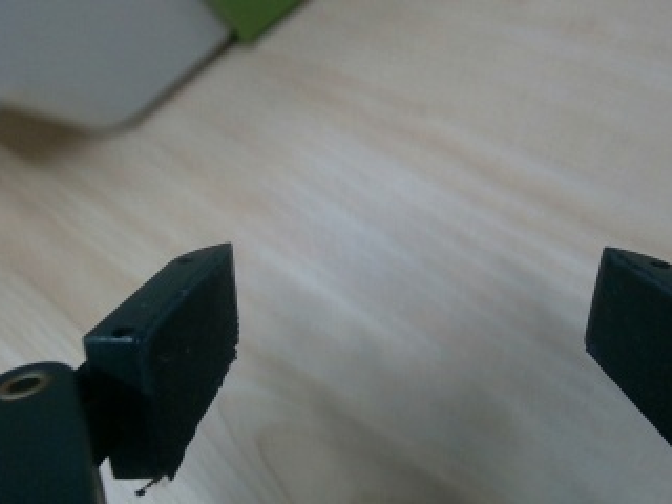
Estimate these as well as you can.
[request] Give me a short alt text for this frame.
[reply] Open gripper over a wood-grain surface
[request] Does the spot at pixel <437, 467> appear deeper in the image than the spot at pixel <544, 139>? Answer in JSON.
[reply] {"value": false}
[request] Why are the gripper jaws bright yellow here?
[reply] They aren't yellow, the jaws are dark, close to black.
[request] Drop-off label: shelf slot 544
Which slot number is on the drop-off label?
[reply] Slot 544
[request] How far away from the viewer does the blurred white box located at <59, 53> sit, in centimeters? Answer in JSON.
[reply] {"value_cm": 15.6}
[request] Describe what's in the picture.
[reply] Two dark gripper jaws are held apart over a light wood-grain surface, with a blurry grey-white object and a bit of something green at the top left.
